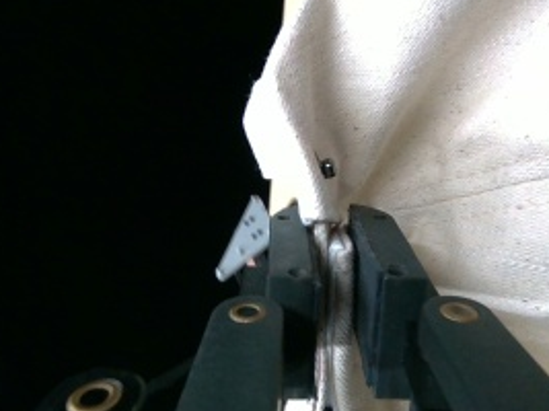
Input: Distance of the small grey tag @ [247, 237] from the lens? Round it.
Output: 45 cm
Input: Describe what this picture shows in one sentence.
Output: A dark two-jawed gripper with brass-coloured rings at its joints is pinching a fold of cream fabric, with a small grey piece beside the jaws and a black area on the left.
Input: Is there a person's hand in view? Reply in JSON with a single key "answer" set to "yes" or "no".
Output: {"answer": "no"}
